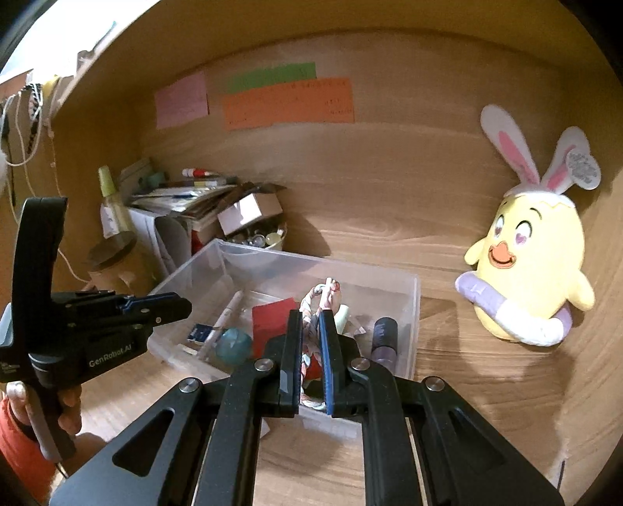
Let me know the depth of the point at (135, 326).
About 121 mm.
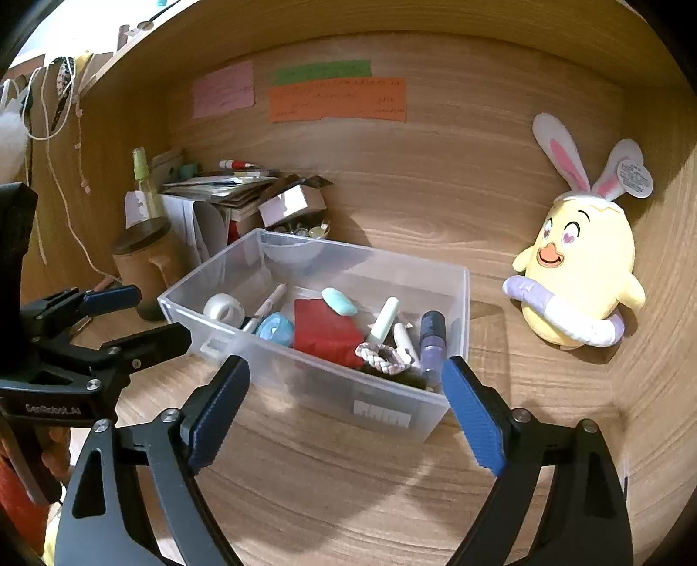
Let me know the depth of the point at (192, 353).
About 253 mm.
